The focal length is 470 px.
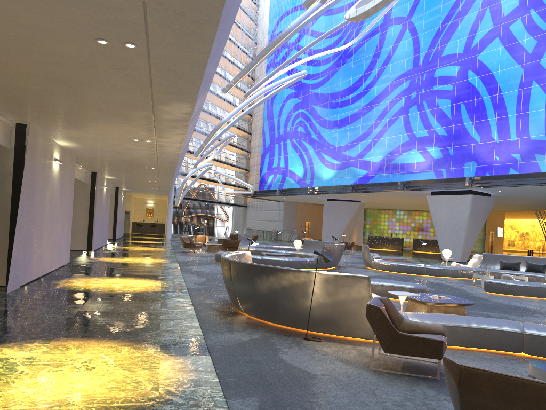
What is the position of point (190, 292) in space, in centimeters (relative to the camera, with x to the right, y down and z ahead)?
(-183, 159, 1051)

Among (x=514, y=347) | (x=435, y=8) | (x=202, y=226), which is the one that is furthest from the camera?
(x=202, y=226)

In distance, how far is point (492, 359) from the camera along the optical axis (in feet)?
20.8

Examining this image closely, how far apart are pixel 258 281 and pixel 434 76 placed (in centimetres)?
2627

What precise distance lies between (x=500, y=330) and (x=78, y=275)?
10.1m

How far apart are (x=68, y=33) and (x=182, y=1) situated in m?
1.59

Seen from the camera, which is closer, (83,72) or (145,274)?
(83,72)

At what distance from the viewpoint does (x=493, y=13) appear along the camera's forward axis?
85.7ft

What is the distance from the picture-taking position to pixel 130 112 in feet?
27.3

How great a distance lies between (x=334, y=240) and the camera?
40654 mm

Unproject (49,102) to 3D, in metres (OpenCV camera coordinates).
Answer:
(-3.74, -1.99, 7.91)

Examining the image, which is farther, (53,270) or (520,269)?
(520,269)

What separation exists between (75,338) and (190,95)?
3.73 meters

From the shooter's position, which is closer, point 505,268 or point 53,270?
point 53,270

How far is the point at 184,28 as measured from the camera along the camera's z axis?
452cm

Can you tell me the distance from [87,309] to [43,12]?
5.15 meters

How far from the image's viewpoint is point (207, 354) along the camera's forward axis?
5.79m

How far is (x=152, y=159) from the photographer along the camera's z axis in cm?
1497

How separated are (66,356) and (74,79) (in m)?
3.67

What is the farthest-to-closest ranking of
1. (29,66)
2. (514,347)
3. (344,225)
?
1. (344,225)
2. (514,347)
3. (29,66)

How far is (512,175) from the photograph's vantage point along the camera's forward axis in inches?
903

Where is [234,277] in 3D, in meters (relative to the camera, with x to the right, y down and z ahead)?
(-0.66, 0.95, 8.02)

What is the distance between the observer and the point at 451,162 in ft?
91.9
